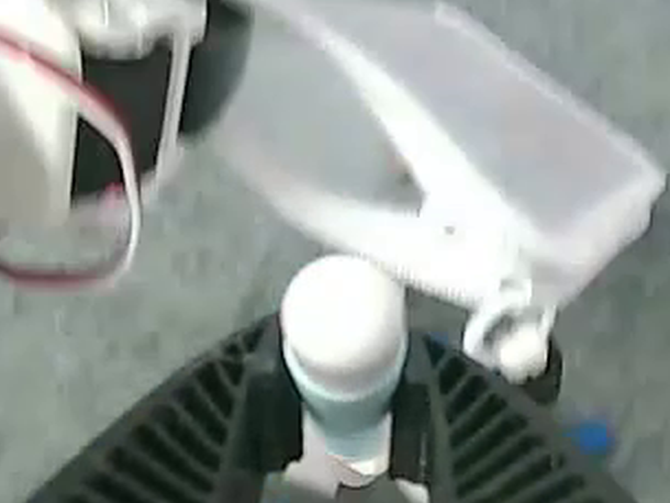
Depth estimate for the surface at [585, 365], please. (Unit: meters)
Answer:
0.435 meters, roughly.
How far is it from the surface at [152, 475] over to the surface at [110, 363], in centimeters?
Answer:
Estimated: 31.4 centimeters.
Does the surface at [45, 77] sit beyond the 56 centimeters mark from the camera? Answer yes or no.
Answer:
No
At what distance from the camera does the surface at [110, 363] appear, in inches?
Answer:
Roughly 16.1 inches from the viewpoint.
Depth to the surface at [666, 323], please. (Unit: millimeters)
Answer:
It's 442 millimeters away.
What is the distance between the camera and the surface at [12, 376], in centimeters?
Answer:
Maybe 41.2 centimeters.
